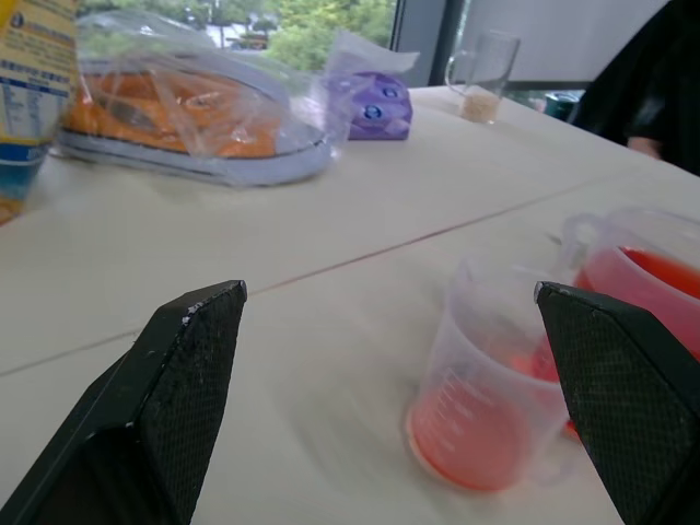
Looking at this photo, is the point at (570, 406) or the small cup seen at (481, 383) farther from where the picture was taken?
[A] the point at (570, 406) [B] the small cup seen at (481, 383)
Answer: [B] the small cup seen at (481, 383)
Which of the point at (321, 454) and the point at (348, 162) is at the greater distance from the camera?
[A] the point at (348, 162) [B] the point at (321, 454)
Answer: [A] the point at (348, 162)
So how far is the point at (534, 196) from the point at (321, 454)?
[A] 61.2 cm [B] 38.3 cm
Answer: [B] 38.3 cm
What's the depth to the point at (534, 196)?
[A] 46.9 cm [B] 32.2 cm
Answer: [A] 46.9 cm
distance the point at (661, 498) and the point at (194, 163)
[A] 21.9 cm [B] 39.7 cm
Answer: [B] 39.7 cm
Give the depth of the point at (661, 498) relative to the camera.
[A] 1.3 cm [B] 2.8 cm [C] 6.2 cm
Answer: [C] 6.2 cm
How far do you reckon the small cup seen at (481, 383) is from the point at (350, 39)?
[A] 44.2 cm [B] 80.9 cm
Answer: [A] 44.2 cm
